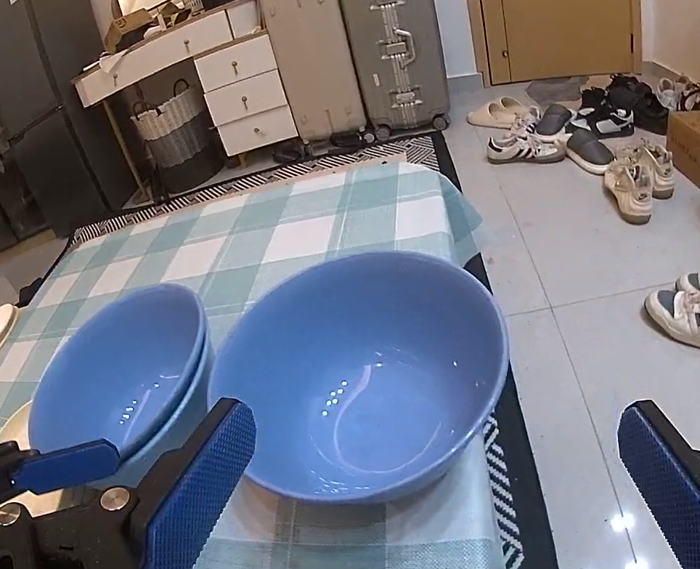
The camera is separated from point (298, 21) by 1505 mm.
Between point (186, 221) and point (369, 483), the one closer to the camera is point (369, 483).
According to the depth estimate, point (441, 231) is 443 mm from the camera.
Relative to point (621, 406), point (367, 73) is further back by 957 mm.
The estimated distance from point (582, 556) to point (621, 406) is 293 mm.
